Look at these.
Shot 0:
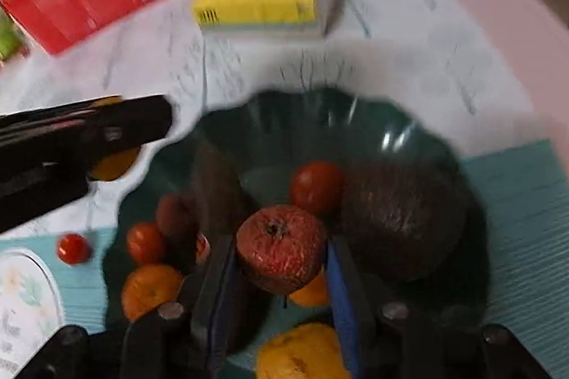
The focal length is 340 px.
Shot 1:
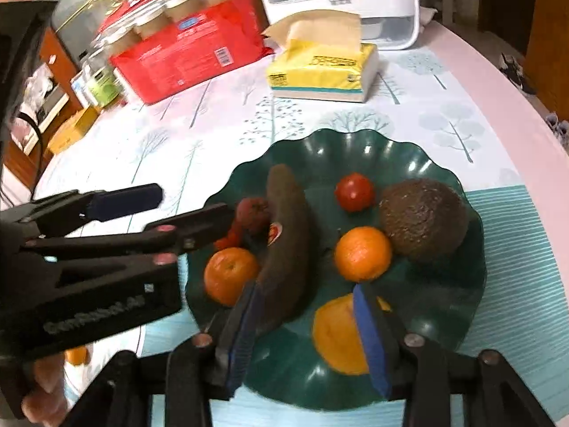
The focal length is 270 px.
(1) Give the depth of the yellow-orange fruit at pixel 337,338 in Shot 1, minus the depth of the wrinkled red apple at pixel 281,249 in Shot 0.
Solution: 3 cm
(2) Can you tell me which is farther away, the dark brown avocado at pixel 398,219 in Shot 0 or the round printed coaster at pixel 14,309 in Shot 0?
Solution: The round printed coaster
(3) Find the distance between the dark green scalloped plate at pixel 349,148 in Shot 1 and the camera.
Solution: 25 cm
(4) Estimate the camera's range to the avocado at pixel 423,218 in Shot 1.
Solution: 16 cm
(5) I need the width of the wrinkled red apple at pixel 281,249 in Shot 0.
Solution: 3 cm
